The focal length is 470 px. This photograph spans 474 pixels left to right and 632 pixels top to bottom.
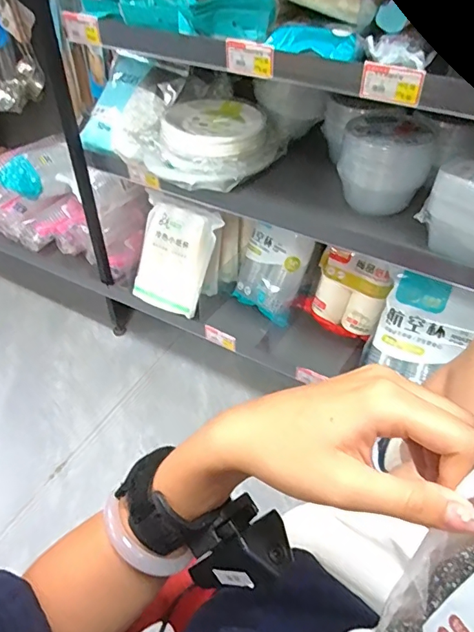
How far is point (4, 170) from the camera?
1.05 meters

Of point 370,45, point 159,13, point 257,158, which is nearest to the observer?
point 370,45

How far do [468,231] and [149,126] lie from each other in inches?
22.19

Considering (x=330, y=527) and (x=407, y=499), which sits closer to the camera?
(x=407, y=499)

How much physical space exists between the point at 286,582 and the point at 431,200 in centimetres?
50.7

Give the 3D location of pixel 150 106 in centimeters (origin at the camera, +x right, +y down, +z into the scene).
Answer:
(-15.5, -37.6, 85.0)

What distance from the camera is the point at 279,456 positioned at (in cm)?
21.6

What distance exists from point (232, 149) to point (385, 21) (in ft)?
0.91

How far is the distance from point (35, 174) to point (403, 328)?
2.765 feet

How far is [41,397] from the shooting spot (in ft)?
3.38

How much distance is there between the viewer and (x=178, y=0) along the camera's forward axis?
0.67 metres

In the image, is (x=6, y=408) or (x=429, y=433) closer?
(x=429, y=433)

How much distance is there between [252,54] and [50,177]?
62.4 centimetres

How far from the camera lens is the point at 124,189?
41.67 inches

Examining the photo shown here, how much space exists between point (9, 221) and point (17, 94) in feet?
1.15

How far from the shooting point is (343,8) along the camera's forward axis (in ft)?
2.04

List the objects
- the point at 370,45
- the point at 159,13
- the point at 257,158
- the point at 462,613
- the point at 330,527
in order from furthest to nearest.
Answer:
1. the point at 257,158
2. the point at 159,13
3. the point at 370,45
4. the point at 330,527
5. the point at 462,613

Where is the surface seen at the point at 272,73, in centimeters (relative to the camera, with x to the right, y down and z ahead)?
(4.7, -32.5, 63.3)

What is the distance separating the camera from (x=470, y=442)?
0.20m

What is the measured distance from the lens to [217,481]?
0.26m

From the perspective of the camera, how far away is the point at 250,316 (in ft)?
3.46

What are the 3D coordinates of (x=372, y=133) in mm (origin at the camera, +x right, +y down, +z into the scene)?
(203, -273, 706)

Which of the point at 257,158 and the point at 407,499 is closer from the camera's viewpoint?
the point at 407,499
